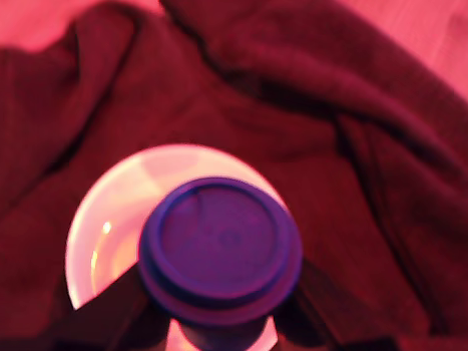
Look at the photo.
the dark blue capsule measured width ... 3cm
the dark blue capsule depth from viewpoint ... 9cm
